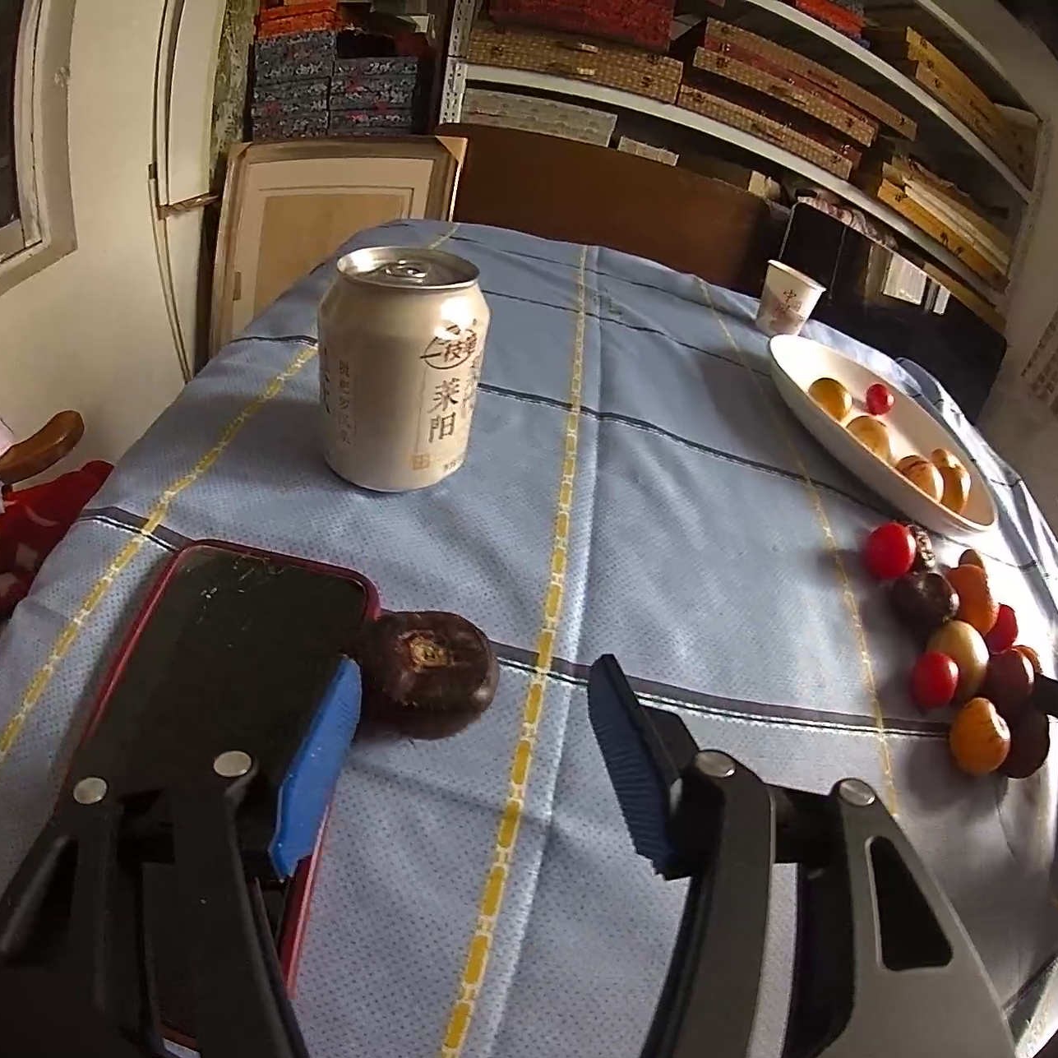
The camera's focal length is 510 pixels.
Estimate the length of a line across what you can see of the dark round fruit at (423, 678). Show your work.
Physical size ≈ 3.5 cm
Edges: (423, 611), (423, 739)
Apparent size = 739 - 611 = 128 px
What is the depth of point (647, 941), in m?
0.102
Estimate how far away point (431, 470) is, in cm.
20.5
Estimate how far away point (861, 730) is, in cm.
15.5
